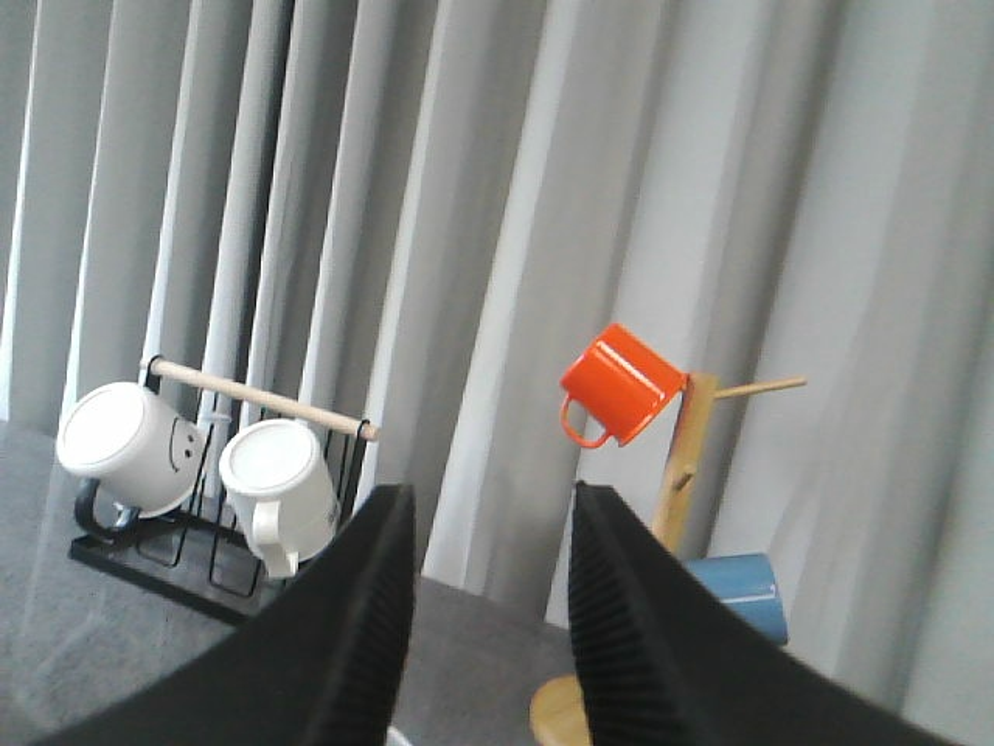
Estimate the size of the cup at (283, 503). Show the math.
Real size ~ 11.4 cm
Endpoints: (258, 424), (302, 560)
Apparent size = sqrt((302 - 258)**2 + (560 - 424)**2) = 143 px
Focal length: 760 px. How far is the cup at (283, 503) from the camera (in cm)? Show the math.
Depth = focal length * real size / apparent size = 760 * 11.4 / 143 = 60.6 cm
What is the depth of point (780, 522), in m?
0.677
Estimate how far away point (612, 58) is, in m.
0.710
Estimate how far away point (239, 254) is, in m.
0.845
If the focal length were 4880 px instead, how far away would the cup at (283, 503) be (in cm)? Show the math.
Depth = focal length * real size / apparent size = 4880 * 11.4 / 143 = 389.0 cm
